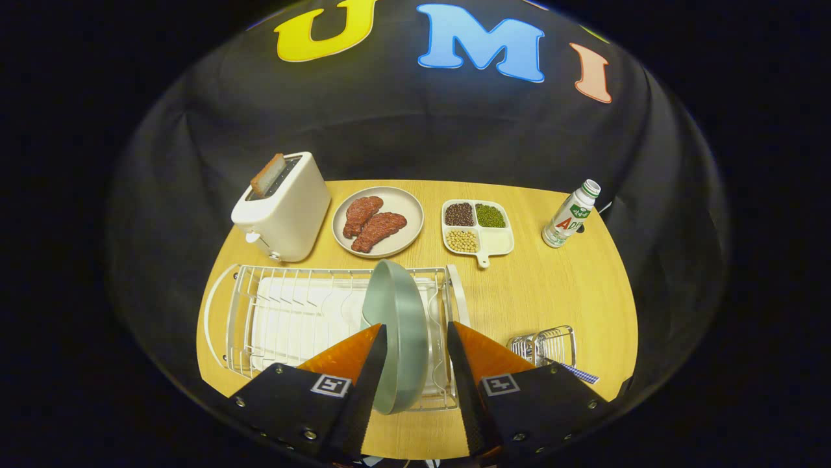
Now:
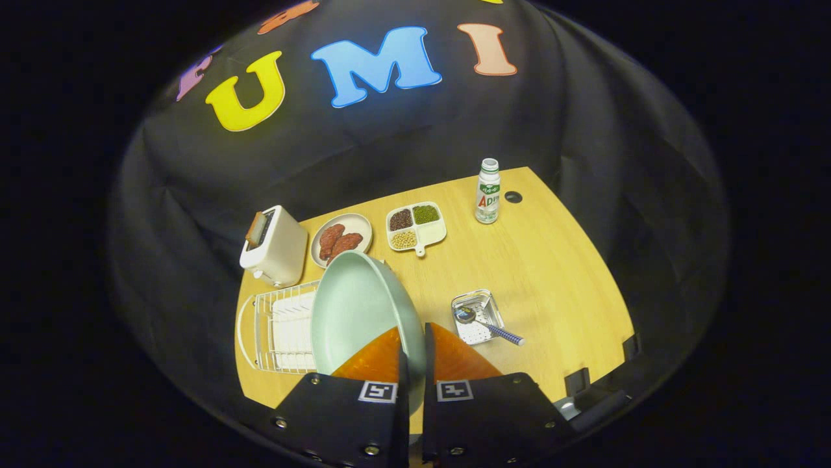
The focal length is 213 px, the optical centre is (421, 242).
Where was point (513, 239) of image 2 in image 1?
[574, 270]
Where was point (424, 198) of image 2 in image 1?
[489, 197]
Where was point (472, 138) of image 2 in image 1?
[549, 150]
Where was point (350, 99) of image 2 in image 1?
[442, 63]
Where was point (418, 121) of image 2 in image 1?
[507, 112]
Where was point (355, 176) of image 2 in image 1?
[411, 148]
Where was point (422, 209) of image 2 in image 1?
[487, 210]
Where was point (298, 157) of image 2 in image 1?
[353, 105]
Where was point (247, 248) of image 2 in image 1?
[247, 196]
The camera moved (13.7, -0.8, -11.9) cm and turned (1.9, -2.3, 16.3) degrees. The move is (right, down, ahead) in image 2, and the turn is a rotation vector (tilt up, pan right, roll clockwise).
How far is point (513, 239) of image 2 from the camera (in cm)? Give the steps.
Same point in image 1: (574, 270)
Lens distortion: too large to triangulate
Depth by eye ≈ 48.1 cm
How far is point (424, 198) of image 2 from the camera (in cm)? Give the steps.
Same point in image 1: (489, 197)
Lens distortion: too large to triangulate
Depth by eye ≈ 62.6 cm
